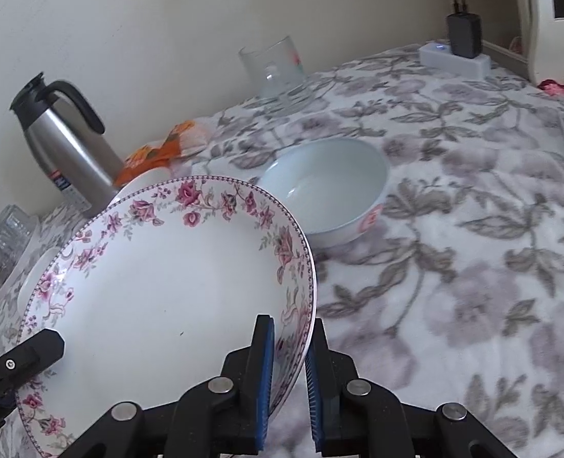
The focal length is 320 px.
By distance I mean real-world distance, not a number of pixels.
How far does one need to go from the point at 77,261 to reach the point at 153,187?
0.074 m

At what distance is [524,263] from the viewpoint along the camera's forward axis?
0.186 metres

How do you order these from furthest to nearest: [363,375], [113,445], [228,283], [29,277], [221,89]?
[221,89] → [29,277] → [363,375] → [228,283] → [113,445]

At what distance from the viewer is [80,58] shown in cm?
45.9

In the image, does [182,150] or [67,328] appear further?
[182,150]

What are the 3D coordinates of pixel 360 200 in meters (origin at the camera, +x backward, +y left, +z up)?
(-0.255, -0.065, 0.024)

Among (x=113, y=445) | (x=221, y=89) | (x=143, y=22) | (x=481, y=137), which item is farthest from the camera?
(x=221, y=89)

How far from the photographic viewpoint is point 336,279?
24.4 centimetres

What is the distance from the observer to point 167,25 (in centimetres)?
46.3

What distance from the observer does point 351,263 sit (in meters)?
0.248

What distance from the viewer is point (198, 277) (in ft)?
0.550

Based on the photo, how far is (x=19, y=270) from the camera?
52.2 cm

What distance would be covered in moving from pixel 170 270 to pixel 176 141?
33.9cm

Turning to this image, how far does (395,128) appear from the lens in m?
0.341

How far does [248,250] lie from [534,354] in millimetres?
197

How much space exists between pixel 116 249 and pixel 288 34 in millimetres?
515

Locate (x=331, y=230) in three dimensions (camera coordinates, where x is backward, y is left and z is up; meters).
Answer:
(-0.209, -0.033, -0.001)

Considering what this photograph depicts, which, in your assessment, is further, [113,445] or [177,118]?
[177,118]

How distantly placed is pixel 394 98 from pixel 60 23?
0.623 m

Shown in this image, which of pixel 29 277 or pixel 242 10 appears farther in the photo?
pixel 242 10

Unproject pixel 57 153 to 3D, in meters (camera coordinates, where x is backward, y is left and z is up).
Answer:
(-0.414, 0.373, 0.130)

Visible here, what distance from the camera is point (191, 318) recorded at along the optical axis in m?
0.152

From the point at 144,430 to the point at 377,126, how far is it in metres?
0.374
